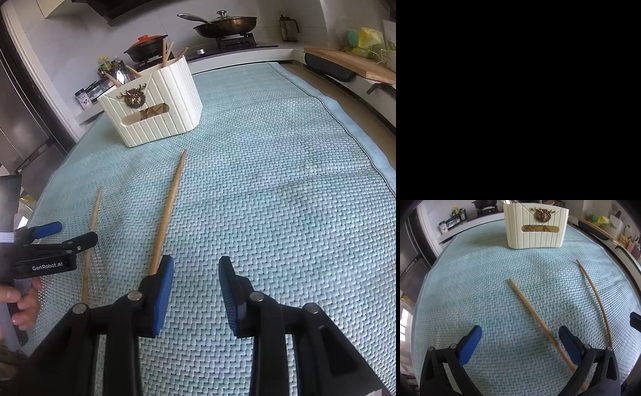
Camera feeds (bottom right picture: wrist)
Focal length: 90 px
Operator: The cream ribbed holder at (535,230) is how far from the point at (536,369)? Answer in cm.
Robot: 28.9 cm
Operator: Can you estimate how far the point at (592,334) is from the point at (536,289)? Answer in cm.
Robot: 12.4 cm
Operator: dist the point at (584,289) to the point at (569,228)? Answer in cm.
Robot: 49.0 cm
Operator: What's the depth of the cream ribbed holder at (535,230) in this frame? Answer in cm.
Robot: 19.2 cm
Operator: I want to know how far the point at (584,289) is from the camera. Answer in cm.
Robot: 14.8 cm
